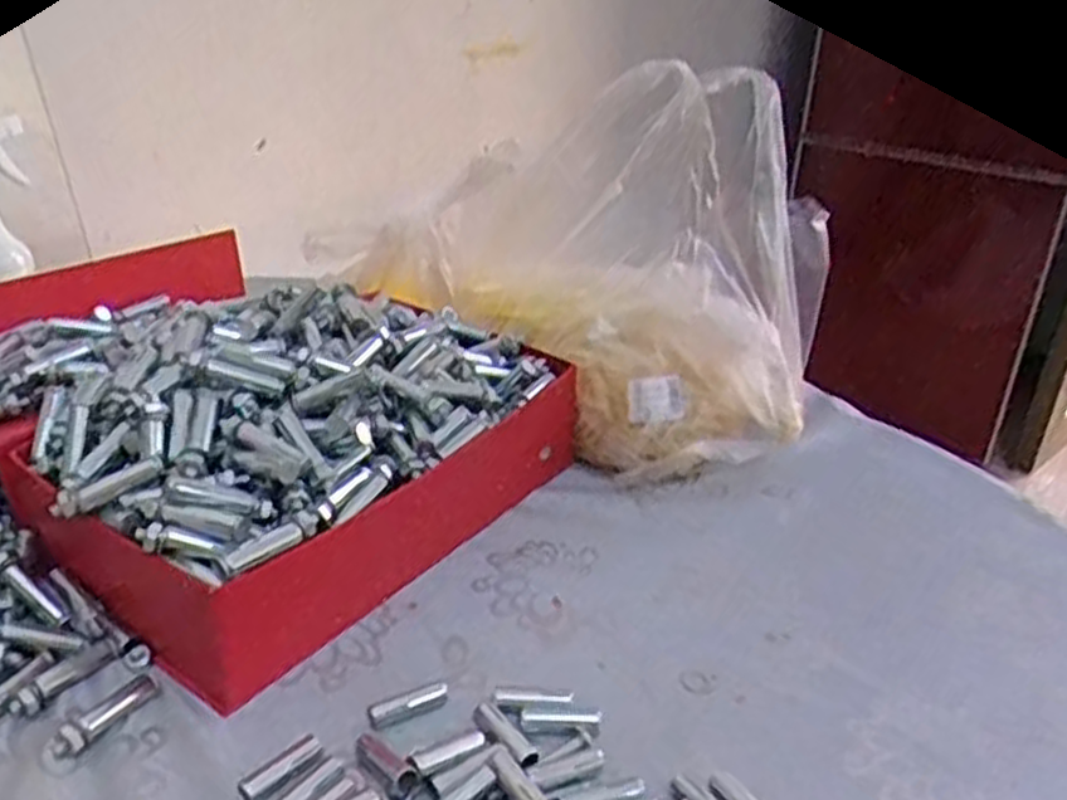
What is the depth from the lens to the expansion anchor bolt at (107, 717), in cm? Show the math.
Opposite edges: (52, 754), (152, 677)
Actual span across the line of sight ≈ 6.0 cm
Span in pixels = √((152 - 52)² + (754 - 677)²) = 126 px
Focal length ≈ 960 px
Distance from the camera = focal length × actual span / span in pixels = 960 × 6.0 / 126 = 45.7 cm
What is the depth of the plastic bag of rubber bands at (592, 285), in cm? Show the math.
Opposite edges: (303, 249), (793, 249)
Actual span across the line of sight ≈ 35.5 cm
Span in pixels = 793 - 303 = 490 px
Distance from the camera = focal length × actual span / span in pixels = 960 × 35.5 / 490 = 69.6 cm
